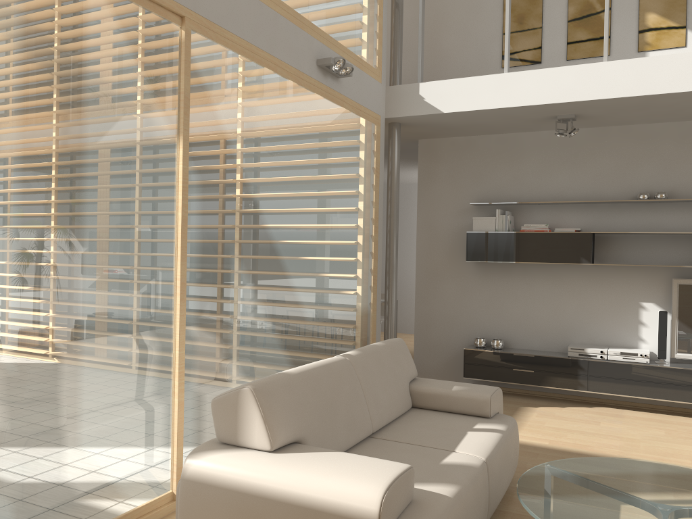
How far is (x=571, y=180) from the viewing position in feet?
19.6

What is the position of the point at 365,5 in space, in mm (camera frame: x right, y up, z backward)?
(168, 2220, -5242)

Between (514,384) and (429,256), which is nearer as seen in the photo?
(514,384)

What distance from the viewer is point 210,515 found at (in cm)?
238

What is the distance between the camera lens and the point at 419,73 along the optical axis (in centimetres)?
559

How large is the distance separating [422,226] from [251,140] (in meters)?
3.27

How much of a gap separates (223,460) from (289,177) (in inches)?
88.4

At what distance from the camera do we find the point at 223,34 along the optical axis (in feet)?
11.5

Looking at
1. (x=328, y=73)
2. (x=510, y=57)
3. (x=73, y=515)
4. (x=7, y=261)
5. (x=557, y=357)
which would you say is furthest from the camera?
(x=510, y=57)

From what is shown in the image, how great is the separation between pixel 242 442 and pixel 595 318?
445 cm

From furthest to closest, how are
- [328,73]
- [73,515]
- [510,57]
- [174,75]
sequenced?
[510,57] > [328,73] > [174,75] > [73,515]

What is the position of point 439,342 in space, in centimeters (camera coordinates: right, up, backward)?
(103, -92, -659)

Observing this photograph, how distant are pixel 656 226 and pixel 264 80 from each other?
3976 millimetres

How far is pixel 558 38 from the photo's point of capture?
6047 mm

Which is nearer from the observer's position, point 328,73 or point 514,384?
point 328,73

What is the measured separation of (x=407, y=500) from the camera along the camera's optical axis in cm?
231

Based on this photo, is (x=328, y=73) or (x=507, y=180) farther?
(x=507, y=180)

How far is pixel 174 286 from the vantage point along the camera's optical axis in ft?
10.5

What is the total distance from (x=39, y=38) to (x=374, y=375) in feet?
7.63

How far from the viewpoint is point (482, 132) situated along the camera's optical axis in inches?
245

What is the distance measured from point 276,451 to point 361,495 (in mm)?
488

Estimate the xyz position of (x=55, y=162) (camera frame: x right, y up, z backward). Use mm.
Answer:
(-1233, 412, -2546)

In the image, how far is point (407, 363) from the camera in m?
3.88
